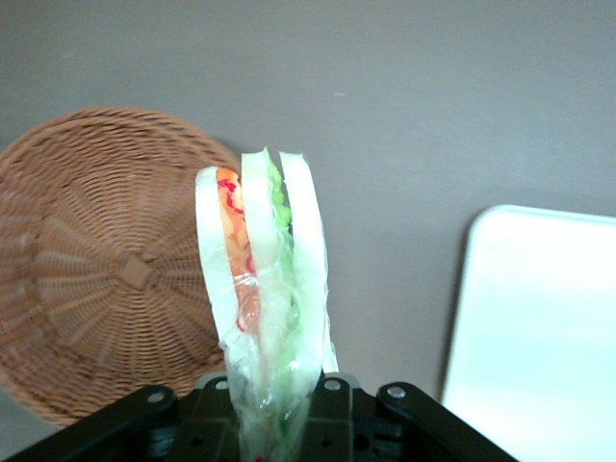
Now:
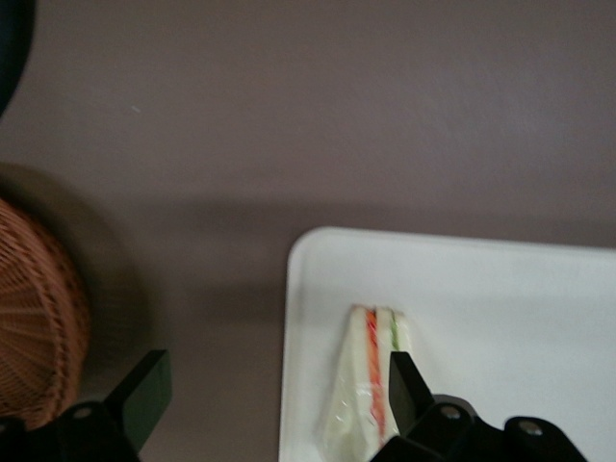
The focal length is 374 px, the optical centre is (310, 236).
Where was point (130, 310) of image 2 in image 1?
hidden
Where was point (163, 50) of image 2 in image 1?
[374, 50]
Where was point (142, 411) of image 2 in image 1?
on the gripper
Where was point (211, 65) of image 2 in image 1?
[416, 66]
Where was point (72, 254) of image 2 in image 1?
hidden
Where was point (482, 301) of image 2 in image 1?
out of view
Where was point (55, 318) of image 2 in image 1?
hidden
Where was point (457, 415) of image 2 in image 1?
on the gripper
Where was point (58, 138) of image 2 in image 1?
[263, 117]
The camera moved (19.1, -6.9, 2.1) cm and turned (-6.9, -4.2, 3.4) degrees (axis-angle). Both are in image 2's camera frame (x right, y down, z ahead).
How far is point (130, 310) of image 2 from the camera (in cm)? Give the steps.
Same point in image 1: hidden, so can't triangulate
Depth by eye ≈ 34.6 cm
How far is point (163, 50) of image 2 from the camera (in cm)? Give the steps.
Same point in image 1: (374, 50)
Lens distortion: small
Corrected for the turn = (374, 50) rotated by (6.9, 4.2, -3.4) degrees = (395, -18)
Parallax in x = 395 - 163 = 232 px
Pixels from centre = 395 - 310 = 85 px
Depth = (focal length × move right - pixels from centre × move ahead) / parallax = (374 × 19.1 - 85 × 2.1) / 232 = (7143.4 - 178.5) / 232 = 6964.9 / 232 = 30.0 cm
